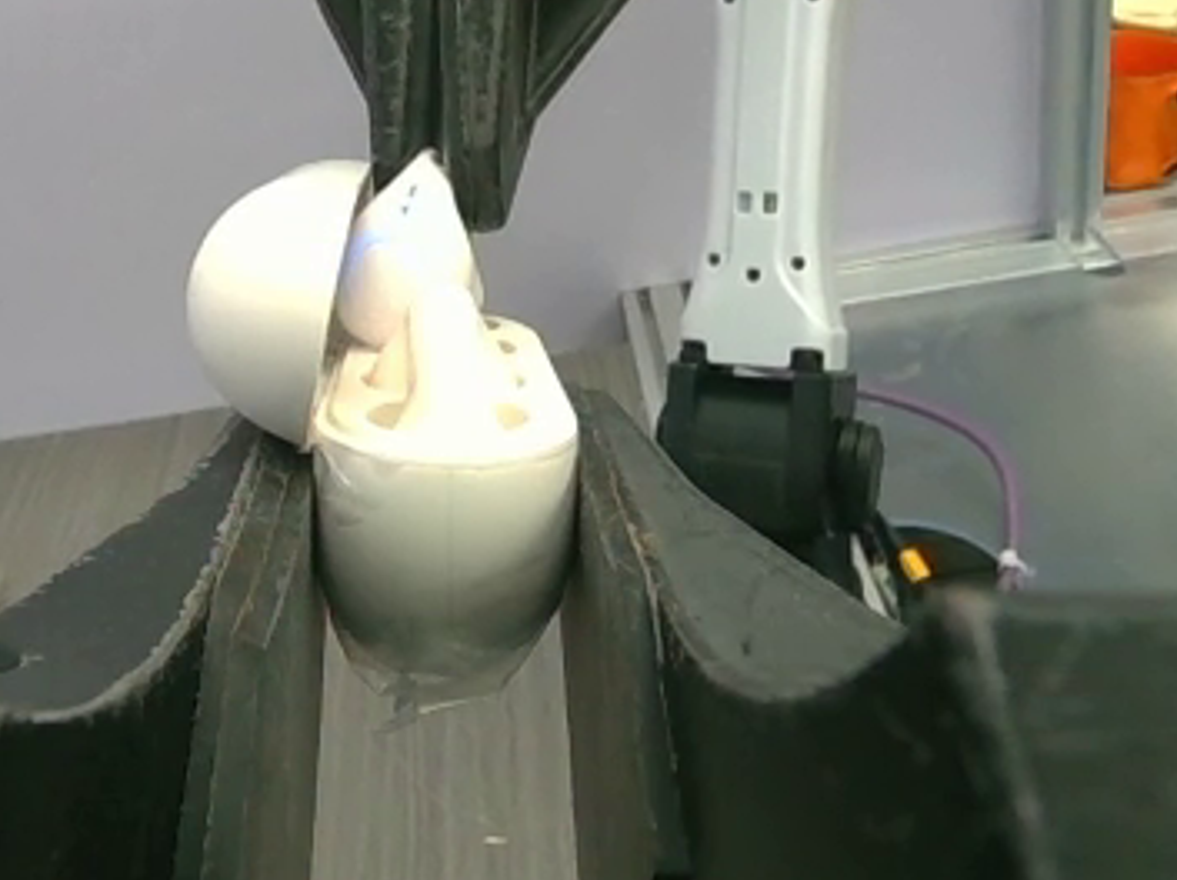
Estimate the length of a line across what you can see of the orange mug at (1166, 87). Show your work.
Actual size ≈ 9.5 cm
Edge pixels: (1166, 35), (1166, 178)
Apparent size = 178 - 35 = 143 px
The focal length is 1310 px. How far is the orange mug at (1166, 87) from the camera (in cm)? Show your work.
Distance = focal length * actual size / apparent size = 1310 * 9.5 / 143 = 87.0 cm
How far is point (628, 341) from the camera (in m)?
0.850
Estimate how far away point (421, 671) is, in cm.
12.1
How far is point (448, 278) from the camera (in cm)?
13.9
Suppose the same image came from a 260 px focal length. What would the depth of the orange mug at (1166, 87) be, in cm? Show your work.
Distance = focal length * actual size / apparent size = 260 * 9.5 / 143 = 17.3 cm
